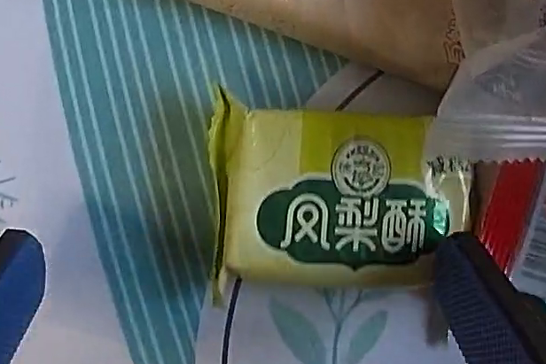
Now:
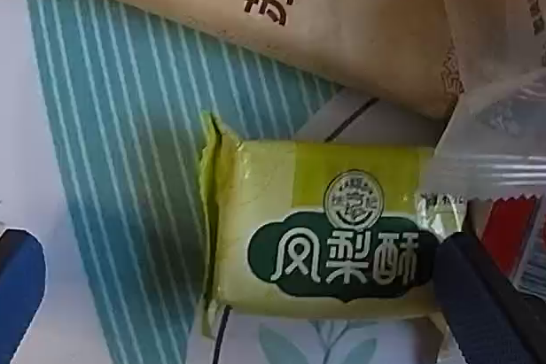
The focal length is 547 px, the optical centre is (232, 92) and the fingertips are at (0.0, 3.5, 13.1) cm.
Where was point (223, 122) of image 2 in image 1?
[231, 93]
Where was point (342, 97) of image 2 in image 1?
[348, 71]
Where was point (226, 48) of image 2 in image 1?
[233, 22]
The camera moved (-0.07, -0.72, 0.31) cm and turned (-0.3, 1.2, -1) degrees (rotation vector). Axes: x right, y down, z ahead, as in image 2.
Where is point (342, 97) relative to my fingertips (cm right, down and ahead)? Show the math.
In image 1: (348, 71)
Lens distortion: small
With the camera's turn undone = (348, 71) rotated by (0.3, -1.2, 1) degrees = (336, 70)
Shift in y = 70 - 97 = -27 px
Pixels from centre = 70 - 92 = -22 px
Depth = (focal length × move down - pixels from centre × move ahead) / shift = (547 × (-0.72) - (-22) × 0.31) / (-27) = (-393.84 - (-6.82)) / (-27) = -387.02 / (-27) = 14.3 cm
Right of the camera = (x - centre x) × depth / focal length = (342 - 232) × 14.3 / 547 = 2.9 cm
Down from the camera = (y - centre y) × depth / focal length = (97 - 92) × 14.3 / 547 = 0.1 cm
From the fingertips = (right, down, depth) - fingertips = (2.9, 0.1, 14.3) - (0.0, 3.5, 13.1) = (2.9, -3.4, 1.2) cm
Between the fingers? no
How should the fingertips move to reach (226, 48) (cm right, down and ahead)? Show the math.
In image 1: (233, 22)
Lens distortion: small
With the camera's turn undone = (233, 22) rotated by (0.3, -1.2, 1) degrees = (223, 19)
Shift in y = 19 - 48 = -29 px
Pixels from centre = 19 - 92 = -73 px
Depth = (focal length × move down - pixels from centre × move ahead) / shift = (547 × (-0.72) - (-73) × 0.31) / (-29) = (-393.84 - (-22.63)) / (-29) = -371.21 / (-29) = 12.8 cm
Right of the camera = (x - centre x) × depth / focal length = (226 - 232) × 12.8 / 547 = -0.1 cm
Down from the camera = (y - centre y) × depth / focal length = (48 - 92) × 12.8 / 547 = -1.0 cm
From the fingertips = (right, down, depth) - fingertips = (-0.1, -1.0, 12.8) - (0.0, 3.5, 13.1) = (-0.1, -4.5, -0.3) cm
Between the fingers? no
